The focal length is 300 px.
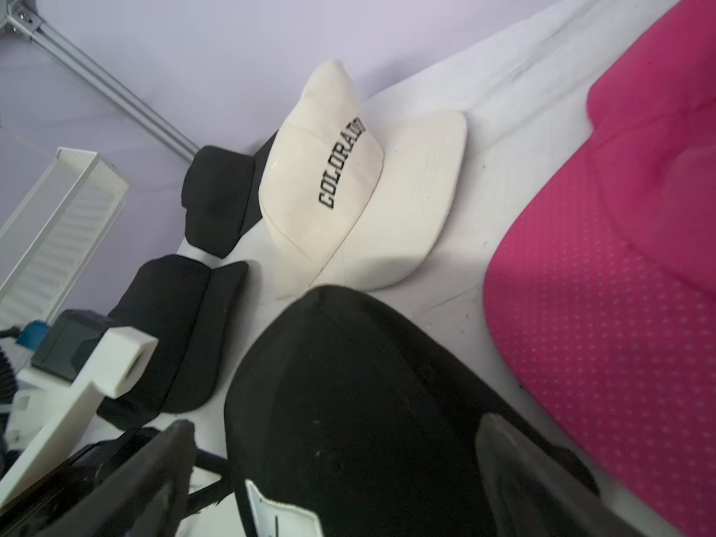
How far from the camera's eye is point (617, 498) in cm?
12.8

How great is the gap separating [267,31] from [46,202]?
442mm

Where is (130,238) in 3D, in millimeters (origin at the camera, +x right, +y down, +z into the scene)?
(-461, -57, 570)

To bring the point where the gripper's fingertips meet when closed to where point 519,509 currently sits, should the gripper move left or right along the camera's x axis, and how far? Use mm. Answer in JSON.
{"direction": "right", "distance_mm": 49}

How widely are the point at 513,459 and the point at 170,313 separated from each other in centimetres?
38.8

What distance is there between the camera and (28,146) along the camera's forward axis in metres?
0.445

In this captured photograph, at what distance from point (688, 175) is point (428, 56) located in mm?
310

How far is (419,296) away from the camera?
219mm

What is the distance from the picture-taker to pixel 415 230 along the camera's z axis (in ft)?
0.743

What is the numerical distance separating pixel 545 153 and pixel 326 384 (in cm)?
20.0

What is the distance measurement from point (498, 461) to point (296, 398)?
87 millimetres

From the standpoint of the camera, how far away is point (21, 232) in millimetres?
428

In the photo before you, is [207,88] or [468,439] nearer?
[468,439]

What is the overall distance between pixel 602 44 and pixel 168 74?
23.18 inches

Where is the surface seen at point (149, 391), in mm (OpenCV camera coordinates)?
(-249, 136, 340)

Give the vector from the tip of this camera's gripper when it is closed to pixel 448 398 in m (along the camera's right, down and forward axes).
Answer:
(0.044, 0.001, 0.033)

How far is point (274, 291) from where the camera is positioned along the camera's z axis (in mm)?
327

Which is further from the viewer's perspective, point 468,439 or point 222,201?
point 222,201

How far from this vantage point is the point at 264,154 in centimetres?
47.8

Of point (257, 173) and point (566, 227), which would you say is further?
point (257, 173)

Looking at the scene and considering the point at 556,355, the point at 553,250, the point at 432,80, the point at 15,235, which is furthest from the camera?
the point at 15,235

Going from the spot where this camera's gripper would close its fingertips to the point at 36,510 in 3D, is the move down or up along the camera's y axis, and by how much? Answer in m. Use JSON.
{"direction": "down", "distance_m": 0.060}

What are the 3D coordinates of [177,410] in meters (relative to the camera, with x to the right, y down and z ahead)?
(-0.206, 0.150, 0.329)

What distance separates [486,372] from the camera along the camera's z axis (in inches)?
6.87

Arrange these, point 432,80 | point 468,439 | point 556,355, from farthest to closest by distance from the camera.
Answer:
point 432,80
point 556,355
point 468,439

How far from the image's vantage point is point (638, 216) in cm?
14.1

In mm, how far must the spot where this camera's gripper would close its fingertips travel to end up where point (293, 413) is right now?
52
